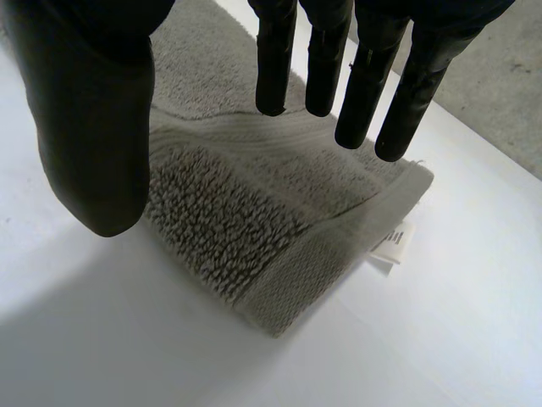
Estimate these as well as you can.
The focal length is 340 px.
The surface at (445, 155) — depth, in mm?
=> 463
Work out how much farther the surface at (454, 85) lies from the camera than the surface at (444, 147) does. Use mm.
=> 83
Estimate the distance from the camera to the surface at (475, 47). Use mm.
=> 526
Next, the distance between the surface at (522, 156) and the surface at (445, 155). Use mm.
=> 198
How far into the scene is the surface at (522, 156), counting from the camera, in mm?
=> 551
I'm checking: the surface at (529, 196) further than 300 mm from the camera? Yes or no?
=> yes
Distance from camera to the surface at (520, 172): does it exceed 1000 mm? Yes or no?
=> no
